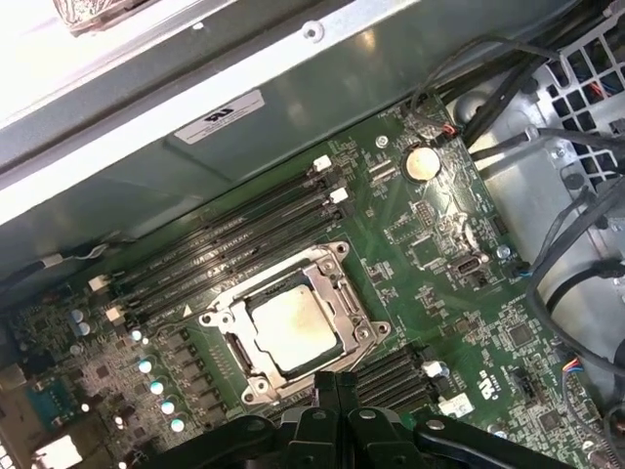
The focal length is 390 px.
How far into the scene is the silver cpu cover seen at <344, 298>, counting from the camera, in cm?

about 23 cm

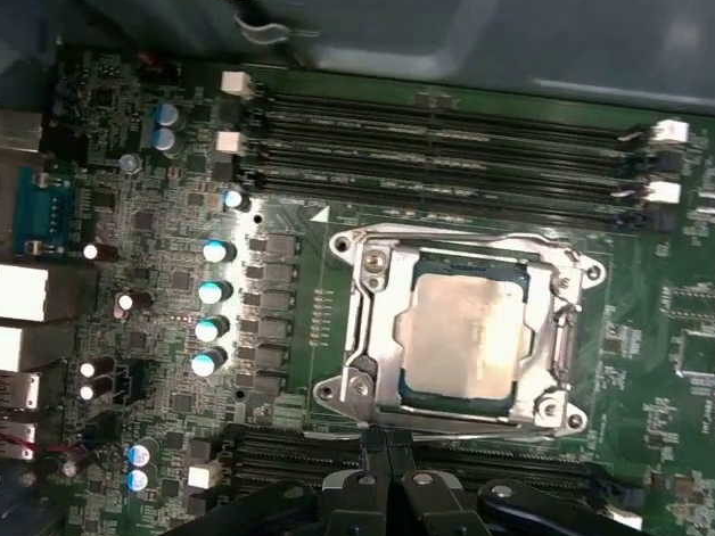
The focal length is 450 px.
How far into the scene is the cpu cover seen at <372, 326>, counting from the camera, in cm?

about 16 cm

